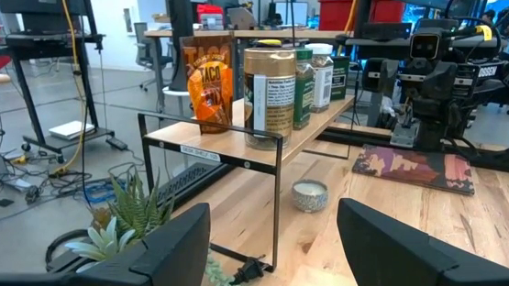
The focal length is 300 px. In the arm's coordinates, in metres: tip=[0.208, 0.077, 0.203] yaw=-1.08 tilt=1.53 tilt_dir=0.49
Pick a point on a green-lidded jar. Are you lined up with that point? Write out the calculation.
Green-lidded jar: at (304, 73)
Spot straight below the gripper: below the picture
Error right in the picture ≈ 0.063 m
Error up in the picture ≈ 0.312 m
Picture right, in the arm's axes = (cos(yaw), sin(yaw)) = (cos(-1.08), sin(-1.08)) = (0.471, -0.882)
Picture up, in the arm's axes = (-sin(yaw), cos(yaw)) = (0.882, 0.471)
Move = error right × picture right + error up × picture up = 0.063 × (0.471, -0.882) + 0.312 × (0.882, 0.471) = (0.305, 0.091) m
Goal = tip + move = (0.208, 0.077) + (0.305, 0.091) = (0.513, 0.168) m
Length of the move = √(0.305² + 0.091²) = 0.318 m
Lined up (within 0.02 m)? 0.318 ≥ 0.02, so no
